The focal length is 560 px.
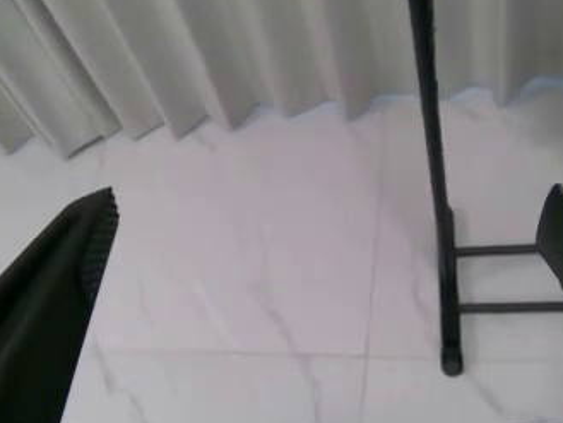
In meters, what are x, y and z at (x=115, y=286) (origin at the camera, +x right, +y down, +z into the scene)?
(-0.422, 0.192, 1.409)

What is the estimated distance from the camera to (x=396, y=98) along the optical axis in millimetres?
1600

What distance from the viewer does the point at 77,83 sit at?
5.528 feet

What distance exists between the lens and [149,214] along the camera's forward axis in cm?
156.2

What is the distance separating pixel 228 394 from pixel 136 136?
966mm

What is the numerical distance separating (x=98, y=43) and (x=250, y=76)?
43.9cm

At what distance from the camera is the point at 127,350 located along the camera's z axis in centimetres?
128.7

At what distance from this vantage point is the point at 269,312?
125.7cm

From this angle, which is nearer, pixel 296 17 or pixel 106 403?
pixel 106 403

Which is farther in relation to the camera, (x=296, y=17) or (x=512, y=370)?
(x=296, y=17)

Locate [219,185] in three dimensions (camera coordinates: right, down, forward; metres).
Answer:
(-0.172, -0.072, 1.559)

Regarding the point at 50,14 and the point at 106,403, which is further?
the point at 50,14

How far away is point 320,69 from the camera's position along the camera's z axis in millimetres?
1609

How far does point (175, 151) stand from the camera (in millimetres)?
1703

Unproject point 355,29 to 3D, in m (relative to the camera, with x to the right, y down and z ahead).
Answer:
(0.196, -0.483, 1.479)

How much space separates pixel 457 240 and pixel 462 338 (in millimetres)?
248

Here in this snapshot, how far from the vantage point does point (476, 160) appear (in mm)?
1396

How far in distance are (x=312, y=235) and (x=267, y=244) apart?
0.114 m

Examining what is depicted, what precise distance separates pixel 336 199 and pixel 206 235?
1.154 ft

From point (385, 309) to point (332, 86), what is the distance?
0.704 metres

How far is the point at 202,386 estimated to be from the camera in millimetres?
1178
